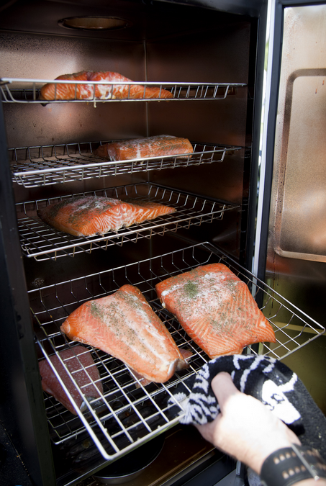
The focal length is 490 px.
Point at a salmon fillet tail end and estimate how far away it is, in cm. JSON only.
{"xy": [127, 333], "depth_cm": 73.1}
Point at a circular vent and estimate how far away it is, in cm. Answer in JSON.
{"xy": [93, 23], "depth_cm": 79.3}
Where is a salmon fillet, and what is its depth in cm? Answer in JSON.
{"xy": [98, 214], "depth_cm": 80.4}
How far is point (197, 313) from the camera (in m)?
0.775
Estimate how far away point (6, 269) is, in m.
0.566
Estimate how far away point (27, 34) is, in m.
0.812
